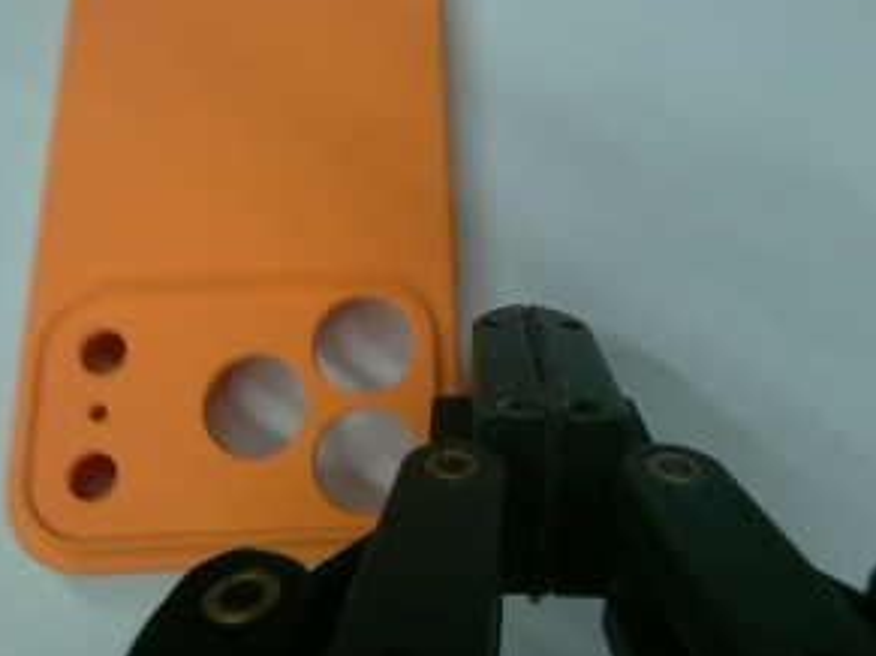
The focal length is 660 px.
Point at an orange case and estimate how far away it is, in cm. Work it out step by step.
Pixel: (251, 197)
Edge pixels: (37, 260), (453, 260)
Span in the image = 453 − 37 = 416 px
Actual span ≈ 7.4 cm
Depth = focal length × actual span ÷ span in the image = 660 × 7.4 ÷ 416 = 11.7 cm
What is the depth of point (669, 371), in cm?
12.4
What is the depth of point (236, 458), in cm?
10.7
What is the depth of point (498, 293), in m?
0.128
